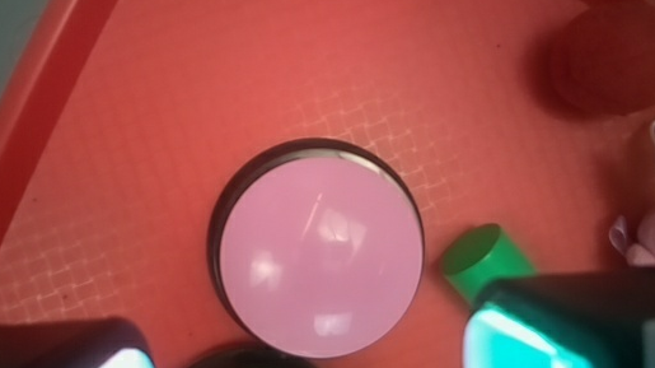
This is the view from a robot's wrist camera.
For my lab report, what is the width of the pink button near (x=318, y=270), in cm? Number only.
7
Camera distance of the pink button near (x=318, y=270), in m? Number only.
0.14
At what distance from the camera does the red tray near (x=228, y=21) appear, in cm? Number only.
17
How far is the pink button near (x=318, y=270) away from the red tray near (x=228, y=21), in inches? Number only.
4
